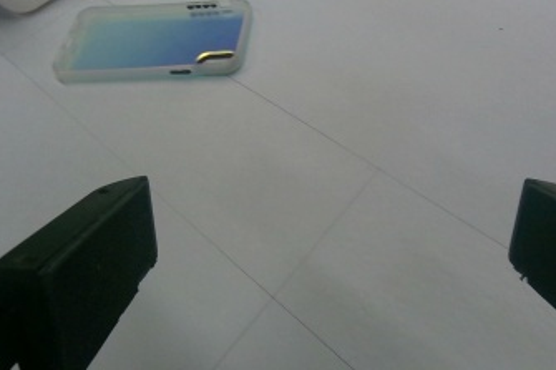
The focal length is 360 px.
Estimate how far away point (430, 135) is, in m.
0.217
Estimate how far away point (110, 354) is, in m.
0.178
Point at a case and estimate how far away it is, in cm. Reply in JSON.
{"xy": [155, 40], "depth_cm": 27.8}
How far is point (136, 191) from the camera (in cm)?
8.2
